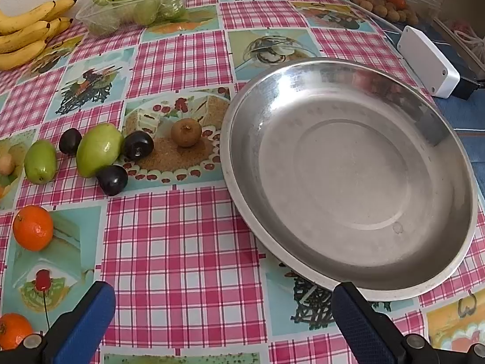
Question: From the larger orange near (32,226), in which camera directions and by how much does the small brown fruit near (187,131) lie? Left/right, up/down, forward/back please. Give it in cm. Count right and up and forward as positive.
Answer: [12.6, 7.9, 3.4]

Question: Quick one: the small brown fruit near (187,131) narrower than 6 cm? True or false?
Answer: true

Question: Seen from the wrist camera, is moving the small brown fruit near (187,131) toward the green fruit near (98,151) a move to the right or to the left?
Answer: left

